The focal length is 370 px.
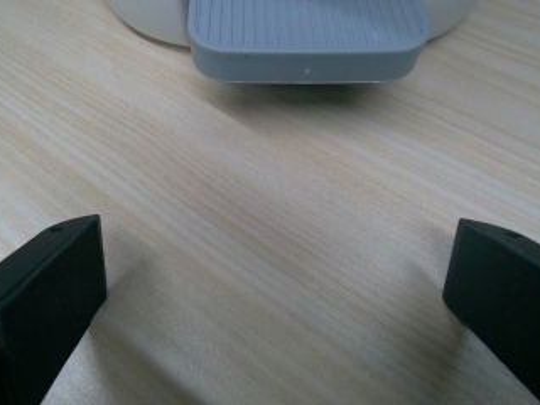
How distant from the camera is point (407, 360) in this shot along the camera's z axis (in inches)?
3.72

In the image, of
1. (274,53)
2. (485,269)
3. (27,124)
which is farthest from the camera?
(27,124)

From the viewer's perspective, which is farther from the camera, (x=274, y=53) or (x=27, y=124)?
(x=27, y=124)

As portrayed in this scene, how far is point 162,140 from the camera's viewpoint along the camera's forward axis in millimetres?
119

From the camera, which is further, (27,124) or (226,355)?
(27,124)

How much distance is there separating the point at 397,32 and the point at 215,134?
61 millimetres

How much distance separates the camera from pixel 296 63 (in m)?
0.099

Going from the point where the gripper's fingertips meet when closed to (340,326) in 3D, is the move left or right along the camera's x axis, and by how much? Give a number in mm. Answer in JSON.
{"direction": "right", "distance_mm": 19}

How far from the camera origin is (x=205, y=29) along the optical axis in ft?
0.324

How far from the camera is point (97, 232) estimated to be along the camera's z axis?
0.075 m

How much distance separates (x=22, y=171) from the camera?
0.110 m

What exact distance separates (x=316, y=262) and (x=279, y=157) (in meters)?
0.036

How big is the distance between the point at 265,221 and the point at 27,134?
8.5 centimetres

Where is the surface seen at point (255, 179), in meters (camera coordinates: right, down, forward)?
(-0.005, -0.007, 0.115)

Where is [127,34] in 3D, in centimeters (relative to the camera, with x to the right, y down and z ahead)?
(-5.7, -6.7, 14.1)

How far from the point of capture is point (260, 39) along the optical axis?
98mm

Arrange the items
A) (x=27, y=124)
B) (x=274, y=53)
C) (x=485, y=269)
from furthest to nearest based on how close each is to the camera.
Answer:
(x=27, y=124) → (x=274, y=53) → (x=485, y=269)

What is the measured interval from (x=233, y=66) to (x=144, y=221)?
0.167 ft

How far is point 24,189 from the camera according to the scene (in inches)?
4.20

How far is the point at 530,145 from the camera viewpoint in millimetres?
129

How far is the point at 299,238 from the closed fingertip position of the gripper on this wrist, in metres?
0.012

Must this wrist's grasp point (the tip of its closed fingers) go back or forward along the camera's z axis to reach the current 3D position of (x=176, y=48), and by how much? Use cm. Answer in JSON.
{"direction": "forward", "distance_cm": 2.6}

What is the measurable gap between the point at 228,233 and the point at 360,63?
0.059m

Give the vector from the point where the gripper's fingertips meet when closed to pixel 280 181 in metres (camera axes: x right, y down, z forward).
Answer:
(0.005, -0.013, 0.003)

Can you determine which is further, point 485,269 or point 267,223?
point 267,223

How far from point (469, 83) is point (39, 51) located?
0.163 metres

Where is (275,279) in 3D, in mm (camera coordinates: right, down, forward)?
(1, 21, 101)
